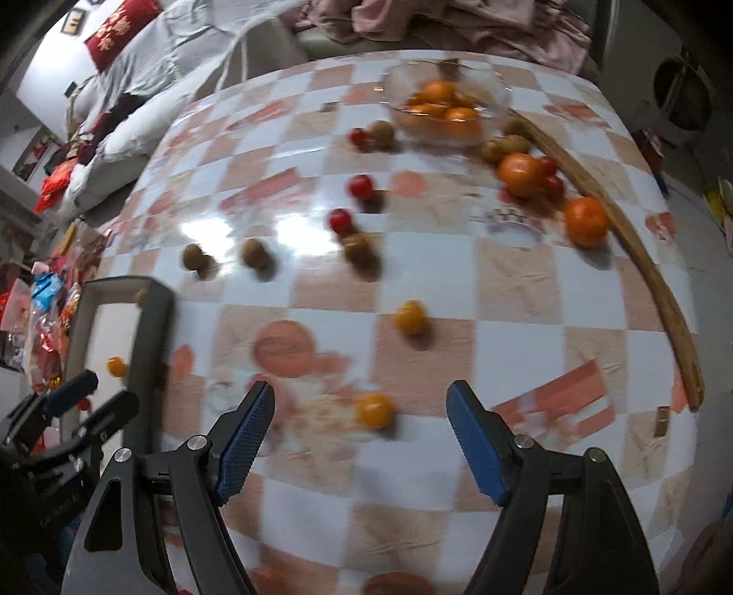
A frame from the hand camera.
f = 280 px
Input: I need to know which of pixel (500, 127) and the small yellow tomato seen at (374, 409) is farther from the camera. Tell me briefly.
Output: My answer is pixel (500, 127).
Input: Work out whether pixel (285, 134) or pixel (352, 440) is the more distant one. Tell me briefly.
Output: I think pixel (285, 134).
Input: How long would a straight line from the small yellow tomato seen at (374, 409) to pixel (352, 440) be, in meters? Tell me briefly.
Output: 0.033m
